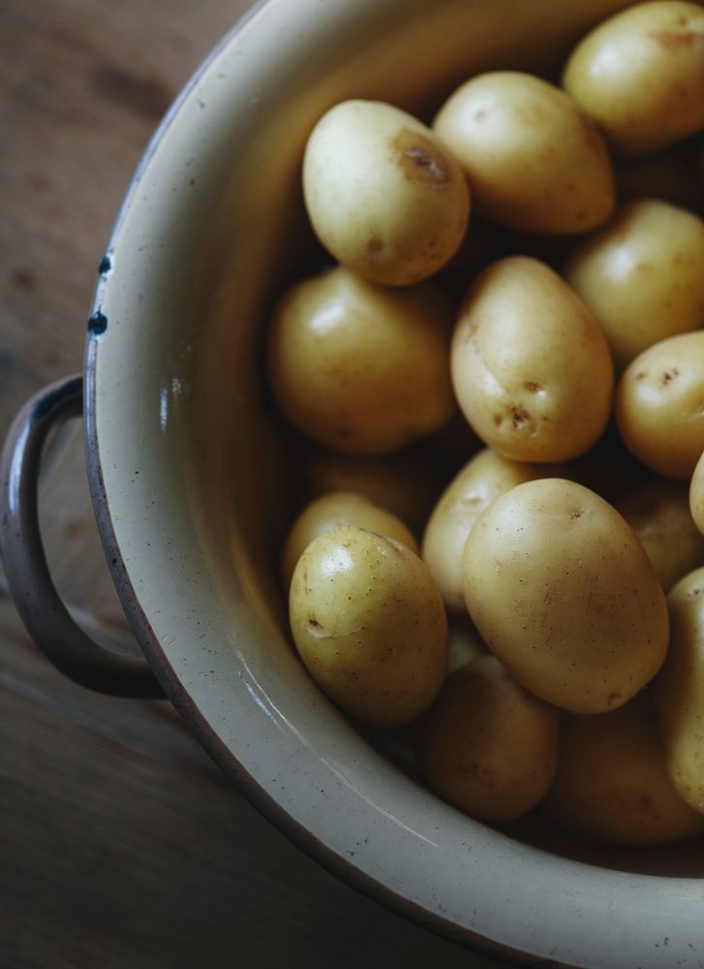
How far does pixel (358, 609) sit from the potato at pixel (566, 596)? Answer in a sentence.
The straight-line distance between the potato at pixel (566, 596) and pixel (358, 609) is 0.052 m.
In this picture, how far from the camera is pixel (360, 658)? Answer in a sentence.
Pixel (360, 658) appears at a camera distance of 0.357 m.
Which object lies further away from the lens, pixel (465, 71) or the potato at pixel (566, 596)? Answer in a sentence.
Comparing pixel (465, 71) with the potato at pixel (566, 596), the object at greater depth is pixel (465, 71).
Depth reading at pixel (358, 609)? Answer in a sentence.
The range from the camera to pixel (358, 609) is 0.353 m.
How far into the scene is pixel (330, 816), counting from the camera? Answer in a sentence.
The camera is separated from pixel (330, 816) by 0.333 m.
